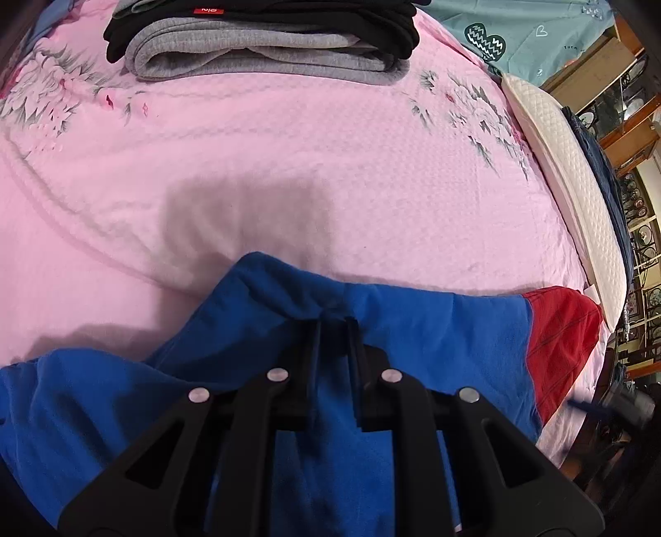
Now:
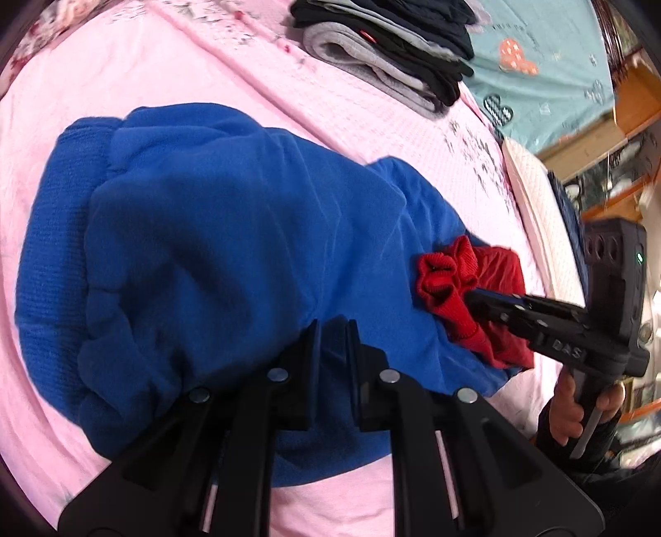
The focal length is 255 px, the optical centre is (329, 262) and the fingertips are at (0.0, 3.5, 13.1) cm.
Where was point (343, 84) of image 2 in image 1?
[198, 107]
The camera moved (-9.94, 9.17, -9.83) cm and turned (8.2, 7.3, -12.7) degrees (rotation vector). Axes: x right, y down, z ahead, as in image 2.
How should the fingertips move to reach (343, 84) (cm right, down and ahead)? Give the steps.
Same point in image 1: (198, 107)
Lens distortion: too large to triangulate
Depth ≈ 23.4 cm
Right of the camera ≈ 1.5 cm
Down from the camera ≈ -19.8 cm
From the fingertips = (right, down, depth) - fingertips = (1.5, -19.8, 23.4) - (0.0, 3.5, 13.1) = (1.5, -23.3, 10.3) cm
Would closing now pinch that exact spot? no
